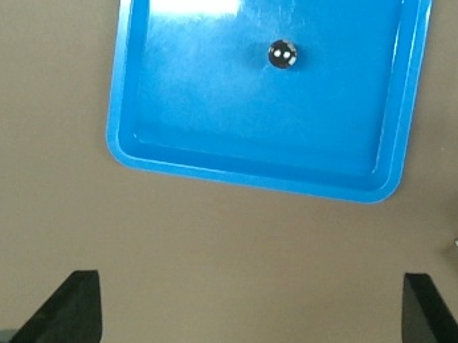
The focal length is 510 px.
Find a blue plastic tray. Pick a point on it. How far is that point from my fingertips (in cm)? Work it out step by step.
Where the fingertips would meet: pixel (251, 300), depth ≈ 16.4 cm
Blue plastic tray: pixel (201, 107), depth ≈ 59.3 cm
Forward = object depth - fingertip depth = 59.3 - 16.4 = 42.9 cm
Right of the fingertips ≈ -8.4 cm
Down from the fingertips ≈ -6.0 cm
Distance = sqrt(forward^2 + right^2 + down^2) = sqrt(42.9^2 + (-8.4)^2 + (-6.0)^2) = 44.1 cm
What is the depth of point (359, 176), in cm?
59.5
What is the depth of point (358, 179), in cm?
59.1
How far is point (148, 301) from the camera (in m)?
0.621
